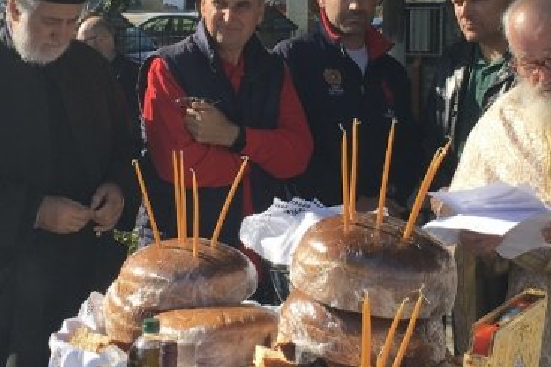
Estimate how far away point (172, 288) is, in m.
2.947
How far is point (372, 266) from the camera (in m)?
2.652
